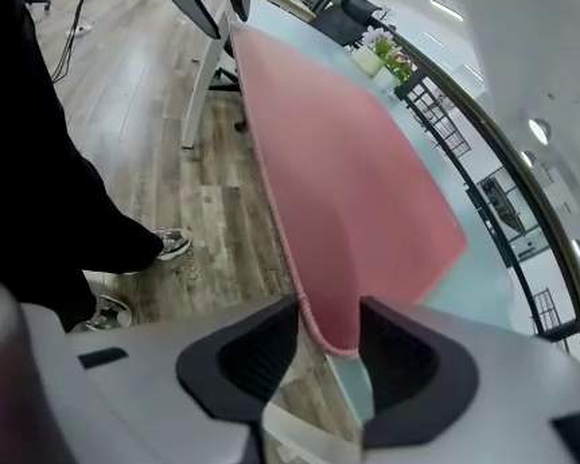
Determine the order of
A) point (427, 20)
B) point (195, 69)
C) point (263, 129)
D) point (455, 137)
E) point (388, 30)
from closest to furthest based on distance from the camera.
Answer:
1. point (263, 129)
2. point (388, 30)
3. point (195, 69)
4. point (427, 20)
5. point (455, 137)

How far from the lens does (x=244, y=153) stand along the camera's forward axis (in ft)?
3.702

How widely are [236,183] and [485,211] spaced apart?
1.186m

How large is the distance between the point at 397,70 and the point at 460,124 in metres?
5.539

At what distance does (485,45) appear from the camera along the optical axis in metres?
1.342

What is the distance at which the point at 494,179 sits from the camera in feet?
13.211

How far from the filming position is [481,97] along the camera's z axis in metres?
2.747

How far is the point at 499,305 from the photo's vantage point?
0.292 meters

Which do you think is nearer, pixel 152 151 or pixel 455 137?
pixel 152 151

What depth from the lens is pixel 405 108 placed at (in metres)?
0.642

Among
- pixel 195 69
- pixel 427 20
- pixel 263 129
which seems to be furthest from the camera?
pixel 427 20

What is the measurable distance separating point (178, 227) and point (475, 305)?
0.948 metres

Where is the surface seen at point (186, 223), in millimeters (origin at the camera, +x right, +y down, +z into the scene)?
(-437, -25, 833)

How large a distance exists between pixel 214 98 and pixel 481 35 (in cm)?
376.6

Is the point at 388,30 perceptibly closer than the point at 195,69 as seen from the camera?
Yes

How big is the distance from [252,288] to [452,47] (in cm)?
613.2

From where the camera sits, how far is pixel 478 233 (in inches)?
16.26

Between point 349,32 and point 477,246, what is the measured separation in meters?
1.296

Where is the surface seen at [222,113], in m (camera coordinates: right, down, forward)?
(-0.461, -0.740, 1.161)

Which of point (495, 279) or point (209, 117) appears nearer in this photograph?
point (495, 279)

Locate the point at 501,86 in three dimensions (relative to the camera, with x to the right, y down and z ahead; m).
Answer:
(4.248, -2.873, 2.035)

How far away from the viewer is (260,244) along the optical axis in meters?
0.974

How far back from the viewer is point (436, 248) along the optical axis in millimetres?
212
